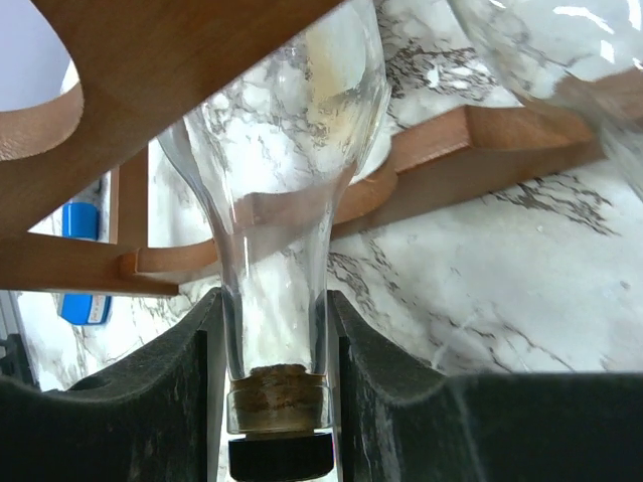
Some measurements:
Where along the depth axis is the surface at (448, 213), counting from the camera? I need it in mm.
176 millimetres.
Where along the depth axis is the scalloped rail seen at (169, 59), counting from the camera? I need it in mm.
76 millimetres.
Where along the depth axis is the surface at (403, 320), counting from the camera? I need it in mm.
182 millimetres.
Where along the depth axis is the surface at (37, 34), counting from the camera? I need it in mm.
489 millimetres.
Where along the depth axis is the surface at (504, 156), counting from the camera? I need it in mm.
136 millimetres.
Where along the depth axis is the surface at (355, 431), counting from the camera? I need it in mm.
79 millimetres.
